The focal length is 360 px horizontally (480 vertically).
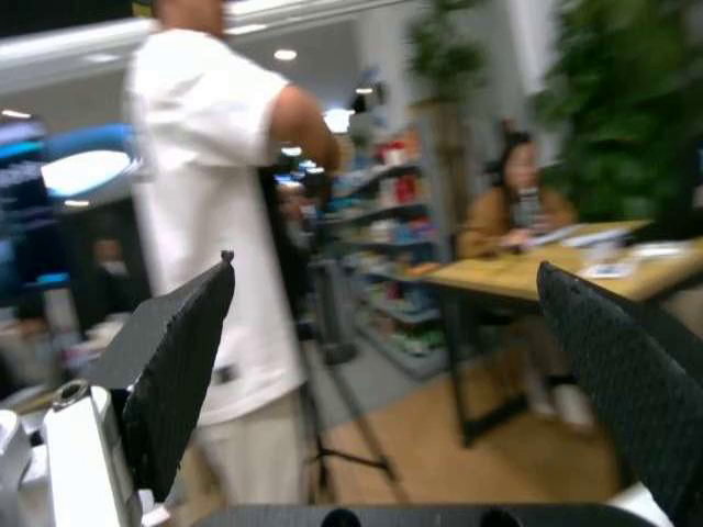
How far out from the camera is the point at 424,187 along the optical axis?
2.799 meters

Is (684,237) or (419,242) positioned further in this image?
(419,242)

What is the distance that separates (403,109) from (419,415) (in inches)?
102.53

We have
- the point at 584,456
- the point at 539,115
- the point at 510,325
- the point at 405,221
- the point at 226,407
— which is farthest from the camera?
the point at 405,221

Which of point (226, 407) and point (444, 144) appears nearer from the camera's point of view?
point (226, 407)

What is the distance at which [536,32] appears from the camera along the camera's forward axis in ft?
8.108

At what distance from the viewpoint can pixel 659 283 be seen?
99.1 centimetres

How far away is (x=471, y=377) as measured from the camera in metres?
2.531

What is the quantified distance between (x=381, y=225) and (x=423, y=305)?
29.06 inches

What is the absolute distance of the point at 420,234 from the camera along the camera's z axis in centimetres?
279.7

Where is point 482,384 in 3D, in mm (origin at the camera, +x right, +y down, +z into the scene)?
(910, 624, 2416)

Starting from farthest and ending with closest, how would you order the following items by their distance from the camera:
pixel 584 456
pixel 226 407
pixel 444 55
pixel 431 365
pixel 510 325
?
pixel 444 55 → pixel 431 365 → pixel 510 325 → pixel 584 456 → pixel 226 407

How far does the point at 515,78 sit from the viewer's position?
10.297ft

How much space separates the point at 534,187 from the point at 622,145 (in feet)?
2.152

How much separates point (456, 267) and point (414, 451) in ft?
2.708

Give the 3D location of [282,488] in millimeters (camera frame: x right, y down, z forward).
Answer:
(-150, 379, 792)

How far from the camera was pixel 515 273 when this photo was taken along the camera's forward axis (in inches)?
56.10

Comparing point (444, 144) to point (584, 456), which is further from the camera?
point (444, 144)

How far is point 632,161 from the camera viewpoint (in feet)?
6.604

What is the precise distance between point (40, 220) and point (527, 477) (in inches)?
93.79

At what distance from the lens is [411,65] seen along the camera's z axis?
3.595 metres

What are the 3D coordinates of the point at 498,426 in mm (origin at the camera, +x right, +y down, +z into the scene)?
(831, 686, 1974)

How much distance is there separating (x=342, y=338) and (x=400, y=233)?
1.475 m
